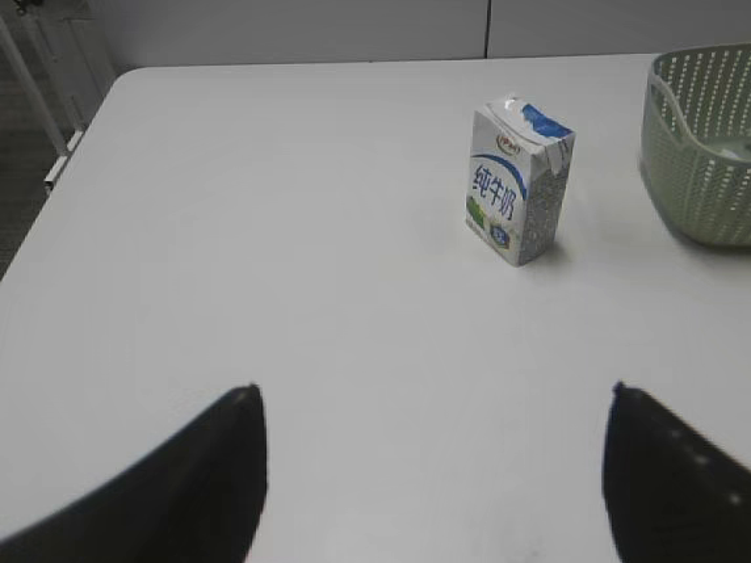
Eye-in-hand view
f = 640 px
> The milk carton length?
11.3cm
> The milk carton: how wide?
7.1cm
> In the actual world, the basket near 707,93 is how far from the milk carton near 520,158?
22.9cm
